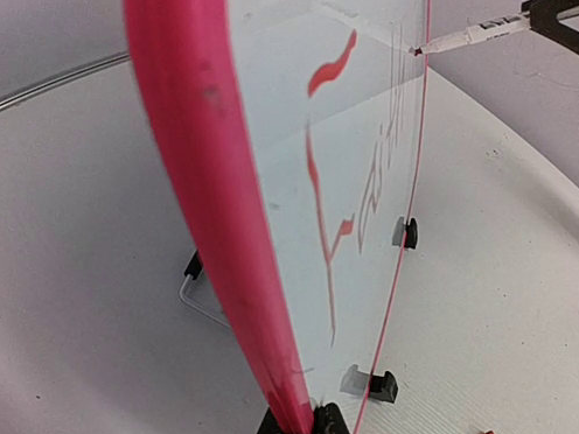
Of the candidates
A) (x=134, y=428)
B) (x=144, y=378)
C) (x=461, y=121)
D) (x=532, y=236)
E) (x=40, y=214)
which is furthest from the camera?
(x=461, y=121)

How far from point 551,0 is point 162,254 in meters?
0.312

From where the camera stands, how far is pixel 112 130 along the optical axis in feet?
1.181

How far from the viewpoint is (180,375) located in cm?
24.2

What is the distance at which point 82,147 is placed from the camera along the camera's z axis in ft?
1.103

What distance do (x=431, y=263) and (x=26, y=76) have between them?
1.618 feet

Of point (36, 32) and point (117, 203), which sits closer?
point (117, 203)

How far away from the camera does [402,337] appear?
0.307 meters

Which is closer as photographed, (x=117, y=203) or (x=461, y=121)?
(x=117, y=203)

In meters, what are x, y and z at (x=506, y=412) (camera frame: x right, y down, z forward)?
(0.188, 0.172, 0.283)

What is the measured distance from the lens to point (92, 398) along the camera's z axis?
21.4 centimetres

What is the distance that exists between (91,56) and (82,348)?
37.4 centimetres

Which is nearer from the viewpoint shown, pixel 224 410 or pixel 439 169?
pixel 224 410

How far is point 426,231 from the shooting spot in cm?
39.6

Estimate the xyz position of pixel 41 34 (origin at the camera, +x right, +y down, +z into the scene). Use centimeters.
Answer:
(-28.3, -20.5, 35.8)

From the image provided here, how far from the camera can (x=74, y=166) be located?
1.053 ft

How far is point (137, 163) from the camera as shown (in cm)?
34.3

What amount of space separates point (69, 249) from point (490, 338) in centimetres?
37.4

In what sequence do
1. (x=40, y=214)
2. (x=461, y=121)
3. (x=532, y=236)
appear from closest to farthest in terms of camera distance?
(x=40, y=214), (x=532, y=236), (x=461, y=121)

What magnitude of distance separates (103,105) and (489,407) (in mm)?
472

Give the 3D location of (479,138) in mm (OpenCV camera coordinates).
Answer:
(296, -124, 565)

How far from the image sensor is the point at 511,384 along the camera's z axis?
0.304 m

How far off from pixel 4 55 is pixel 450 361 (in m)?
0.541
